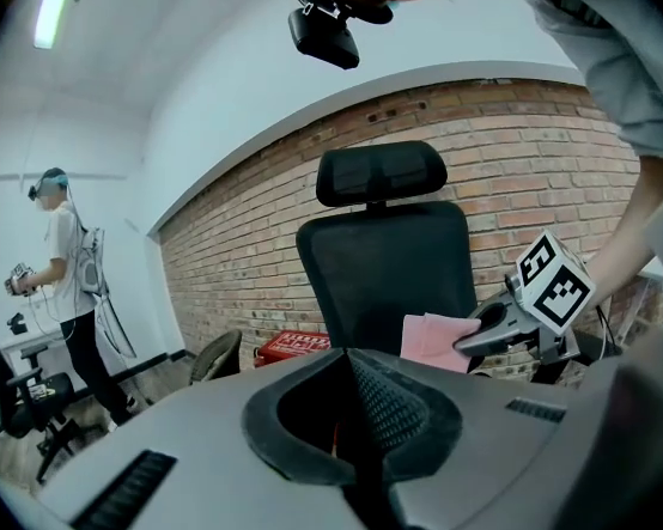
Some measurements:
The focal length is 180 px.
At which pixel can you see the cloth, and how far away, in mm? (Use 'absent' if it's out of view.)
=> (437, 341), 235 mm
